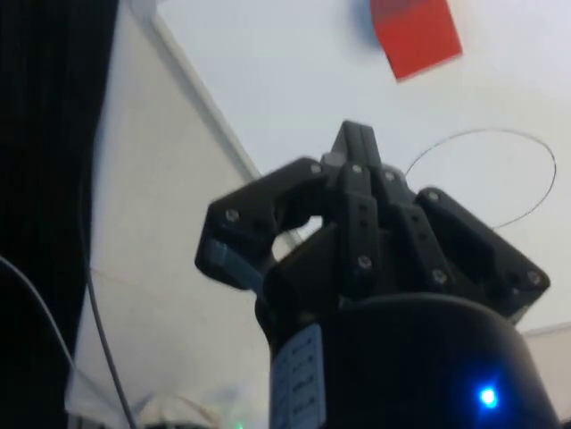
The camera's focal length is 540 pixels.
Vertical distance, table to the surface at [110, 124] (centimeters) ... 0
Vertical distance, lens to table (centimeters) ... 41
